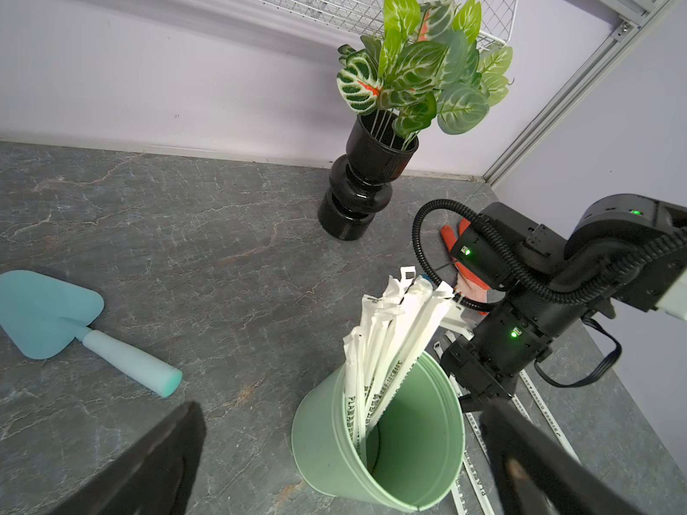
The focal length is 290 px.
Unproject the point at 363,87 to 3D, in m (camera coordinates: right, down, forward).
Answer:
(0.020, -0.157, 0.284)

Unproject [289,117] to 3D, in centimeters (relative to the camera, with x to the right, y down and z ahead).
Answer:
(-9.6, -23.2, 50.9)

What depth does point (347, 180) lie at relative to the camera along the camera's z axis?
1.358 feet

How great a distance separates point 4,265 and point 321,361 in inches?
14.27

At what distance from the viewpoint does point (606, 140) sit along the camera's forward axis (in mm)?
616

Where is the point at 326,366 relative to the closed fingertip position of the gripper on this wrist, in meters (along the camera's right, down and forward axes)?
(-0.019, 0.082, 0.278)

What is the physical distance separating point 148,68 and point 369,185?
340mm

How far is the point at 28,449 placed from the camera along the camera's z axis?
0.797 feet

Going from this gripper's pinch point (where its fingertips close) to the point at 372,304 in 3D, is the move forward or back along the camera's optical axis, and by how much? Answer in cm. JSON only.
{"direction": "forward", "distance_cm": 10.5}

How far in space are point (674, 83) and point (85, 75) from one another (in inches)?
37.61

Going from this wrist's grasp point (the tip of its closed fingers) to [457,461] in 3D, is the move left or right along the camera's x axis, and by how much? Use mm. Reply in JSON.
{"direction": "right", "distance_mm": 81}

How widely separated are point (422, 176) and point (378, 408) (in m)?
0.584

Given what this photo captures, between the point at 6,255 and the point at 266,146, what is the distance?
1.231 ft

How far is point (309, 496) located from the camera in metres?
0.297

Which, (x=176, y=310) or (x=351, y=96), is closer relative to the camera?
(x=351, y=96)

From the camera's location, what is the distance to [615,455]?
18.56 inches

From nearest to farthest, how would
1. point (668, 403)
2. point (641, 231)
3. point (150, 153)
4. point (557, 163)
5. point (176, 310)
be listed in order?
point (641, 231) → point (176, 310) → point (150, 153) → point (668, 403) → point (557, 163)

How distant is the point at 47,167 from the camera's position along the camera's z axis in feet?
1.226

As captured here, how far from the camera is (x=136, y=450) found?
7.0 cm

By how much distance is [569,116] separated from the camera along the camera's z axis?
2.201 ft

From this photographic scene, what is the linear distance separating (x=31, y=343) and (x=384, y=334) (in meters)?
0.340

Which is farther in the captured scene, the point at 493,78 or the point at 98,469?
the point at 493,78

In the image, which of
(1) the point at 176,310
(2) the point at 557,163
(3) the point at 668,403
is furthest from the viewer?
(2) the point at 557,163

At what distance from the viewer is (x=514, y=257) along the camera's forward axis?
0.832 feet

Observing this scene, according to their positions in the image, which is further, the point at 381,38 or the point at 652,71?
the point at 652,71

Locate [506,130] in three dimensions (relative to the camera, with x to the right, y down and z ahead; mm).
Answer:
(399, -293, 716)

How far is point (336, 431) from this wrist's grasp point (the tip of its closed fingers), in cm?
12.3
